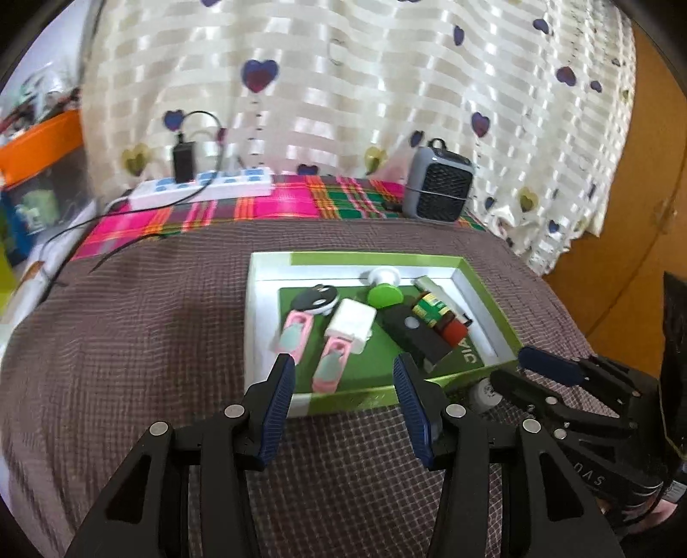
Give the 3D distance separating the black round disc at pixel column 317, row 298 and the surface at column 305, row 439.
They're about 0.115 m apart.
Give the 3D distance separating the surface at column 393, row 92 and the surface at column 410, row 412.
They're about 0.526 m apart.
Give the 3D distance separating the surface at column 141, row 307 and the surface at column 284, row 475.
They're about 0.199 m apart.
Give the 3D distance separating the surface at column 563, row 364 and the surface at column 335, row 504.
They're about 0.179 m apart.
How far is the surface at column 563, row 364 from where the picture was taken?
It's 0.131 m away.
